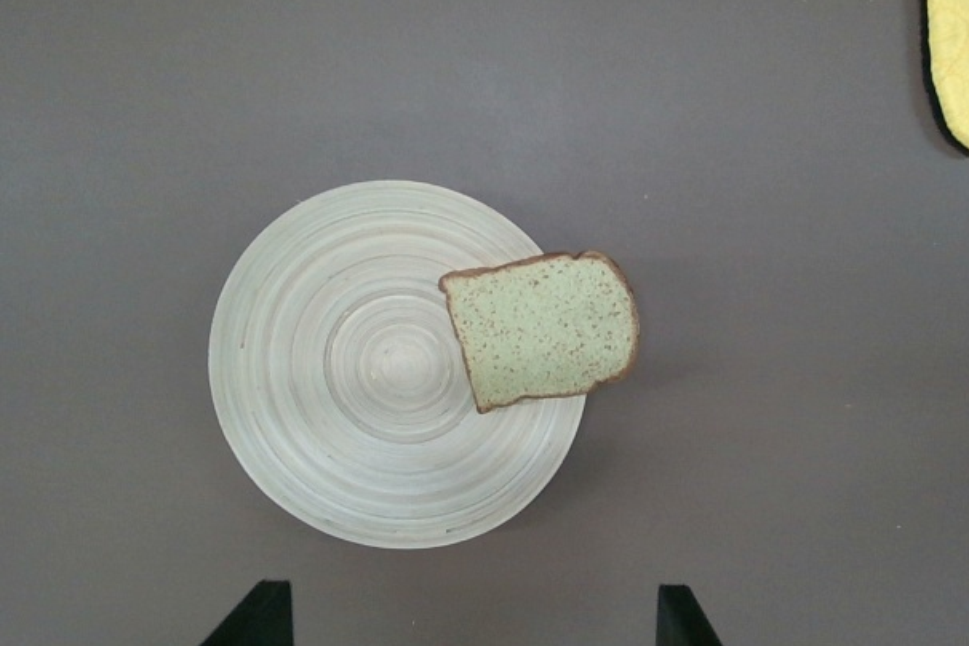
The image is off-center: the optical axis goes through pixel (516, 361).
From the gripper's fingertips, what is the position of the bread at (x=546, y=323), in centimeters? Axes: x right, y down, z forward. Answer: (3.3, -9.1, 30.8)
